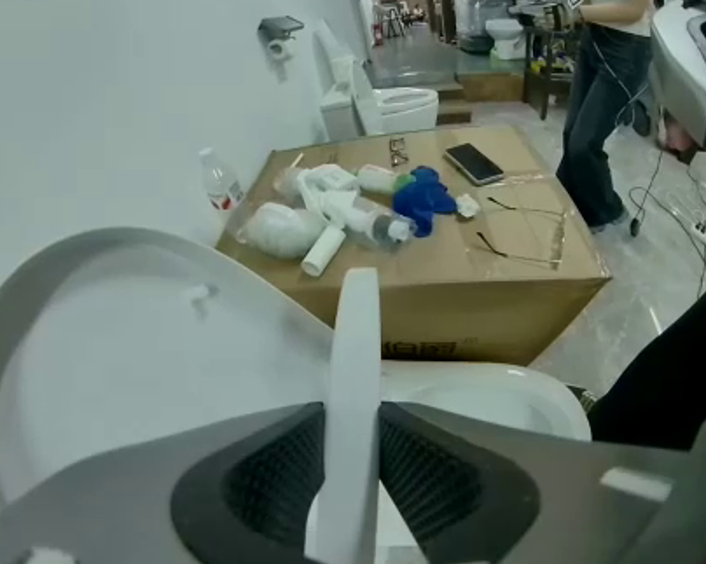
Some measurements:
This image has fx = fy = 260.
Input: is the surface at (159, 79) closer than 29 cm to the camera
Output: no
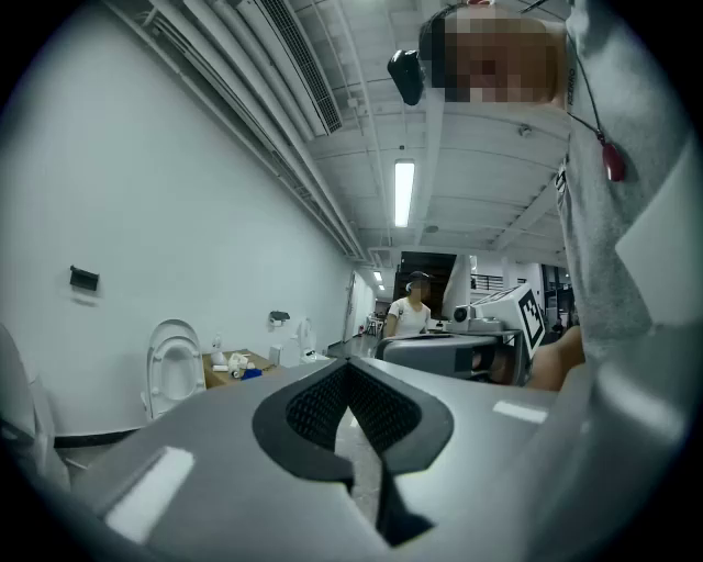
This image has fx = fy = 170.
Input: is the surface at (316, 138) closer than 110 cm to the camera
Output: no
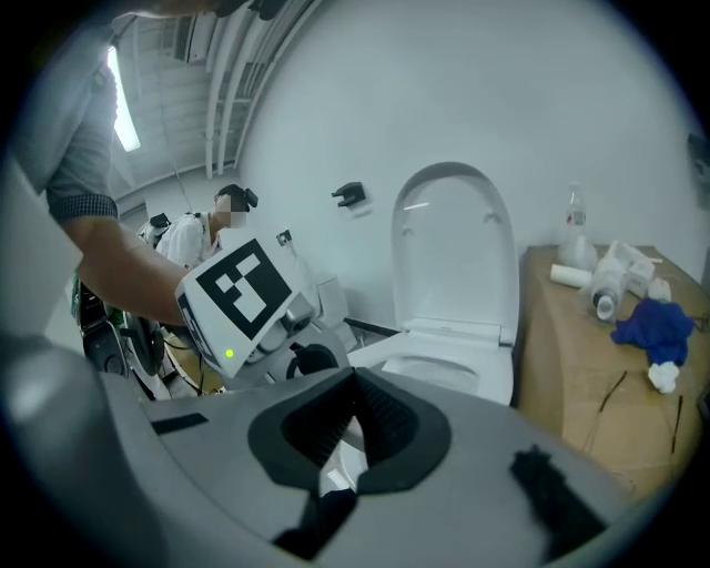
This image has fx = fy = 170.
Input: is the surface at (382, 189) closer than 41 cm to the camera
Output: no
